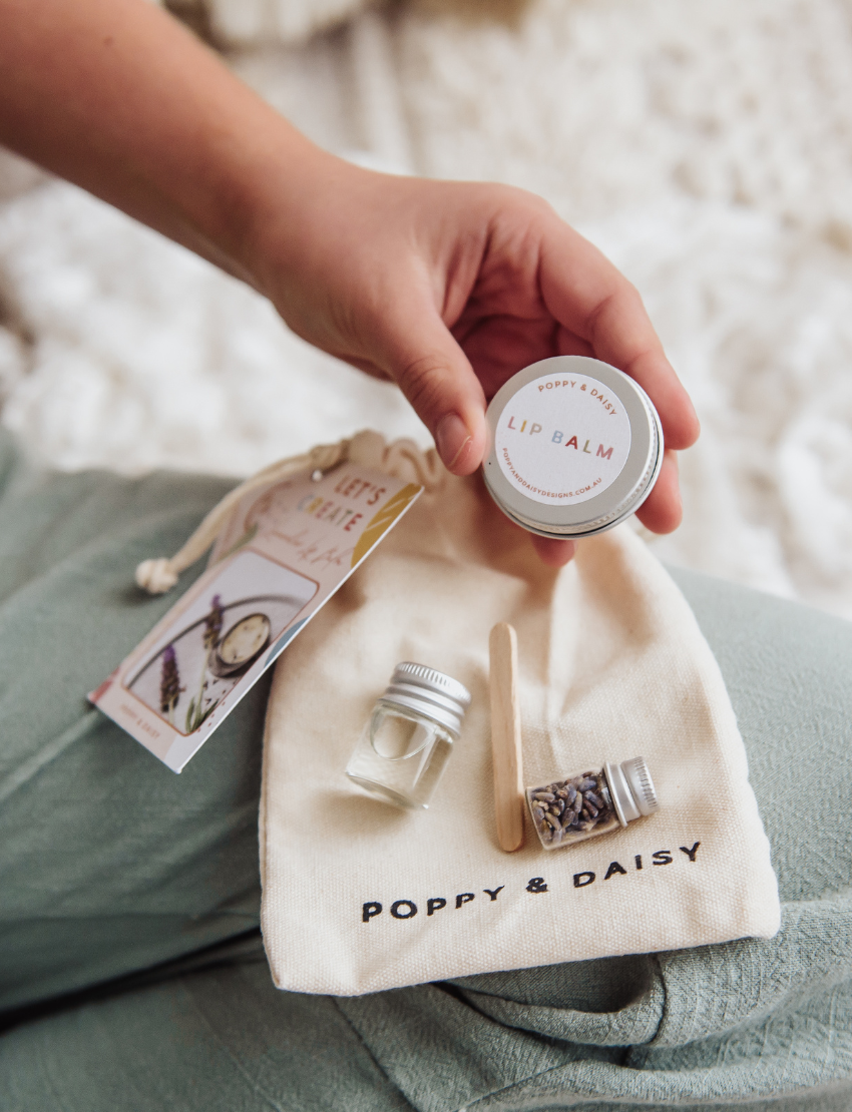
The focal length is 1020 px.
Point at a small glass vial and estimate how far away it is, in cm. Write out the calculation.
Pixel: (409, 736)
Edge pixels: (381, 798), (438, 671)
Span in pixels = √((438 − 381)² + (798 − 671)²) = 139 px
Physical span ≈ 3.9 cm
Depth = focal length × physical span / span in pixels = 1020 × 3.9 / 139 = 28.6 cm
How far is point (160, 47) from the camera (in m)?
0.366
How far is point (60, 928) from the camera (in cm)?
32.3
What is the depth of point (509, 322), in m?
0.372
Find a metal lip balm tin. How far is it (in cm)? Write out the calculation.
Pixel: (571, 446)
Edge pixels: (538, 535), (605, 364)
Span in pixels = √((605 − 538)² + (535 − 364)²) = 184 px
Physical span ≈ 5.3 cm
Depth = focal length × physical span / span in pixels = 1020 × 5.3 / 184 = 29.4 cm
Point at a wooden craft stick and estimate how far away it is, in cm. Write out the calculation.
Pixel: (506, 737)
Edge pixels: (502, 622), (510, 851)
Span in pixels = √((510 − 502)² + (851 − 622)²) = 229 px
Physical span ≈ 6.3 cm
Depth = focal length × physical span / span in pixels = 1020 × 6.3 / 229 = 28.1 cm
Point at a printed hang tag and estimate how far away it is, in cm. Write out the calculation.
Pixel: (250, 604)
Edge pixels: (132, 734), (373, 471)
Span in pixels = √((373 − 132)² + (734 − 471)²) = 357 px
Physical span ≈ 10.8 cm
Depth = focal length × physical span / span in pixels = 1020 × 10.8 / 357 = 30.9 cm
